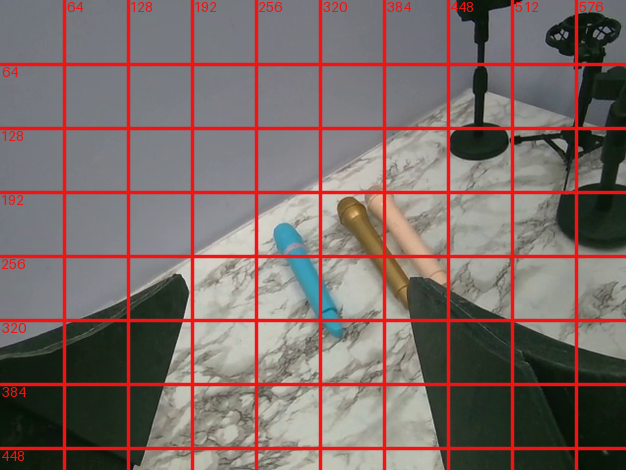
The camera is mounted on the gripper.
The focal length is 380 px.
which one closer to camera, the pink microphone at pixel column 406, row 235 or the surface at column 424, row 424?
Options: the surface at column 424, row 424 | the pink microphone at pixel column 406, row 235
the surface at column 424, row 424
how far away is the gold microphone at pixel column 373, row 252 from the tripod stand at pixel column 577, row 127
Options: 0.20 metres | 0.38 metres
0.38 metres
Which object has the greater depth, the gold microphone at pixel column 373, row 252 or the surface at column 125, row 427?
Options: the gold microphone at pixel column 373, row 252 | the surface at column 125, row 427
the gold microphone at pixel column 373, row 252
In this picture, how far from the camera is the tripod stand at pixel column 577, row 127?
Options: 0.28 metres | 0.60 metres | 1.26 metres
0.60 metres
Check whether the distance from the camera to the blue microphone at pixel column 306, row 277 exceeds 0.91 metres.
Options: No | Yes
No
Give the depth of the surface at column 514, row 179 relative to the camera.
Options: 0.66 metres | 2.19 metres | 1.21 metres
0.66 metres
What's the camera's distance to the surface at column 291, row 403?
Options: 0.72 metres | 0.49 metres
0.49 metres
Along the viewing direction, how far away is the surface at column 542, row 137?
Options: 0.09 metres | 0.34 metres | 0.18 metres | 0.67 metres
0.67 metres
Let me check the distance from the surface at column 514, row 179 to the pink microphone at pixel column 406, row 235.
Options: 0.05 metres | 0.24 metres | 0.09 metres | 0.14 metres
0.24 metres
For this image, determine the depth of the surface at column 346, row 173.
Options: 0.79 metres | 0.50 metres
0.79 metres
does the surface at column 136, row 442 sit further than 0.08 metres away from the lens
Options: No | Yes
Yes
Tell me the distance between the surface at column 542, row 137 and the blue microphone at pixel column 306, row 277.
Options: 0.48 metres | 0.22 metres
0.48 metres
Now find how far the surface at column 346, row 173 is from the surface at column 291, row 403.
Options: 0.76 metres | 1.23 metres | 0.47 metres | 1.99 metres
0.47 metres
